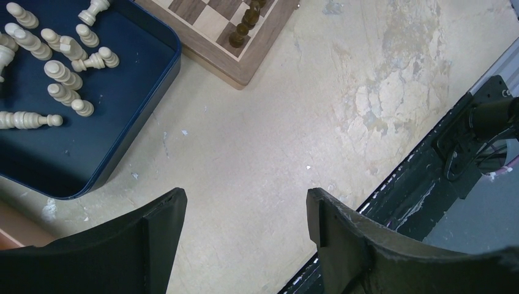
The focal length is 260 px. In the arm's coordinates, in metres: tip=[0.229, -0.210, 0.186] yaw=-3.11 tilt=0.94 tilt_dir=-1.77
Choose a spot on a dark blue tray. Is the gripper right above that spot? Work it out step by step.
Dark blue tray: at (60, 159)
Spot straight below the gripper: (213, 181)
Gap right in the picture ≈ -0.156 m
Gap up in the picture ≈ 0.024 m
Picture right, in the arm's axes = (cos(yaw), sin(yaw)) = (cos(-3.11), sin(-3.11)) = (-1.000, -0.032)
Picture up, in the arm's axes = (-sin(yaw), cos(yaw)) = (0.032, -1.000)
Move = gap right * picture right + gap up * picture up = -0.156 * (-1.000, -0.032) + 0.024 * (0.032, -1.000) = (0.157, -0.019) m
New position = tip + move = (0.229, -0.210) + (0.157, -0.019) = (0.386, -0.229) m
Length of the move = sqrt(0.157^2 + (-0.019)^2) = 0.158 m
Lined up (within 0.02 m)? 0.158 >= 0.02, so no
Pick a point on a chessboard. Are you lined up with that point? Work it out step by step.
Chessboard: at (204, 21)
Spot straight below the gripper: (213, 181)
Gap right in the picture ≈ -0.016 m
Gap up in the picture ≈ 0.178 m
Picture right, in the arm's axes = (cos(yaw), sin(yaw)) = (cos(-3.11), sin(-3.11)) = (-1.000, -0.032)
Picture up, in the arm's axes = (-sin(yaw), cos(yaw)) = (0.032, -1.000)
Move = gap right * picture right + gap up * picture up = -0.016 * (-1.000, -0.032) + 0.178 * (0.032, -1.000) = (0.022, -0.177) m
New position = tip + move = (0.229, -0.210) + (0.022, -0.177) = (0.251, -0.387) m
Length of the move = sqrt(0.022^2 + (-0.177)^2) = 0.178 m
Lined up (within 0.02 m)? 0.178 >= 0.02, so no
